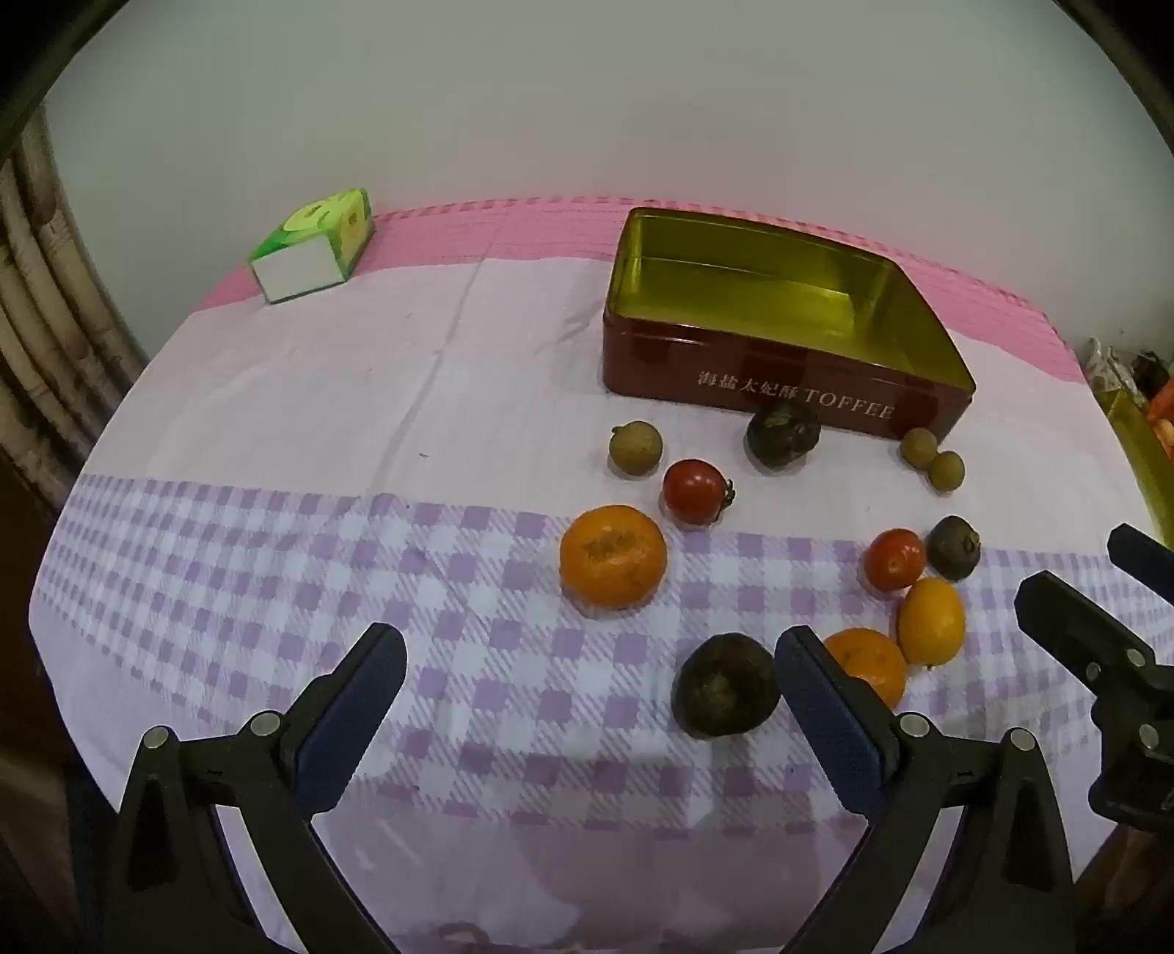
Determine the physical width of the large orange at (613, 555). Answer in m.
0.042 meters.
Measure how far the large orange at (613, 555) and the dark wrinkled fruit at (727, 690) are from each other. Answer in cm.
6.6 centimeters.
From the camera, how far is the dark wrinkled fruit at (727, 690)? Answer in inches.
5.7 inches.
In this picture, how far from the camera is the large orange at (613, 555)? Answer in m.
0.168 meters.
